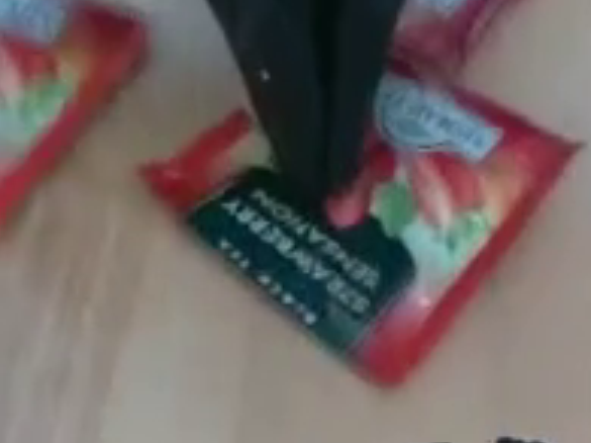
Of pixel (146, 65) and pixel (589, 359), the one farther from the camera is pixel (146, 65).
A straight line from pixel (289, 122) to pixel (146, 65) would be 4.2 centimeters long.
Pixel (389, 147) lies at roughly 21.3 centimeters from the camera.
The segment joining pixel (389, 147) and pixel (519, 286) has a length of 4.1 centimeters.
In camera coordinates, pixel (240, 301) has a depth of 18.5 centimeters.
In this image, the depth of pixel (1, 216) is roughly 18.3 centimeters.
